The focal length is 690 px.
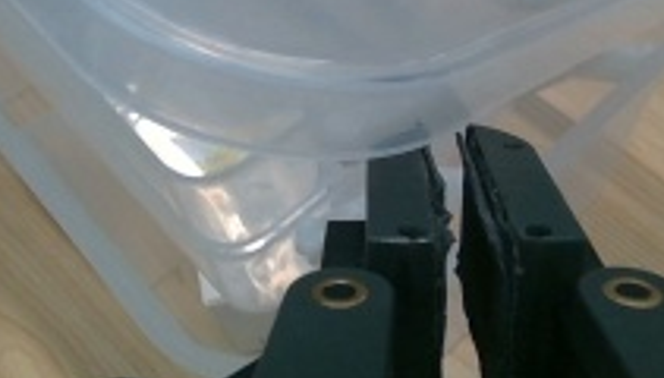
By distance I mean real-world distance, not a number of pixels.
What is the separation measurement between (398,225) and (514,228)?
1.4 centimetres

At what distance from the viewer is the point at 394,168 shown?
101 millimetres

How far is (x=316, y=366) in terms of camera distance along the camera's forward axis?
6.3 cm

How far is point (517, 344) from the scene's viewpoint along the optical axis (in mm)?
79

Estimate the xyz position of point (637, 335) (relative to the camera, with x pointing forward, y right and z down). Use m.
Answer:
(0.064, 0.029, 0.014)

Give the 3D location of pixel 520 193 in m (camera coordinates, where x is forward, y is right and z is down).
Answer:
(0.086, 0.024, 0.001)

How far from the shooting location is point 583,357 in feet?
0.227

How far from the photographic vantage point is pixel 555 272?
77 millimetres

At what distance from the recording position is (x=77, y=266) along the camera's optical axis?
26.8 cm

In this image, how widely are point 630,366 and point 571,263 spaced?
0.018 metres

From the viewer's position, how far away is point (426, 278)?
80mm

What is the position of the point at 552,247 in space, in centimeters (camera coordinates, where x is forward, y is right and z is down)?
(7.6, 2.5, 0.7)

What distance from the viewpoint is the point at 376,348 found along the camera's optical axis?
0.212 feet

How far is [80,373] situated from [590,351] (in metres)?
0.216

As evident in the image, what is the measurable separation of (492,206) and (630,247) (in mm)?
192

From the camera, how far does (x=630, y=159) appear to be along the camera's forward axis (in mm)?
275
